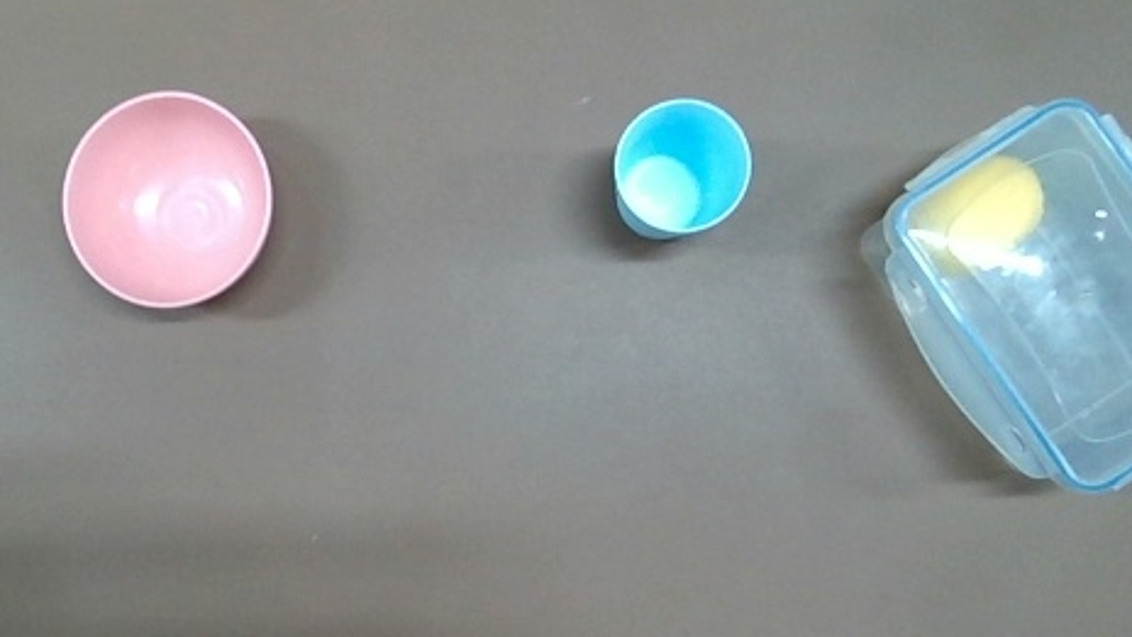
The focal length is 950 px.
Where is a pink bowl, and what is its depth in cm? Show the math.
Pixel: (164, 201)
Endpoints: (167, 93), (167, 308)
Size in the image = 308 − 93 = 215 px
True size ≈ 13.5 cm
Depth = focal length × true size / size in the image = 950 × 13.5 / 215 = 59.7 cm
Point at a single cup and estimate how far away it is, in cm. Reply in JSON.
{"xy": [681, 164], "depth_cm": 60.4}
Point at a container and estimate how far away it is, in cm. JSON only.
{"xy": [1052, 296], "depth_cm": 53.2}
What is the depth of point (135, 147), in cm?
60.9
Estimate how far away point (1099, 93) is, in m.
0.591
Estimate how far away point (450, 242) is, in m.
0.625
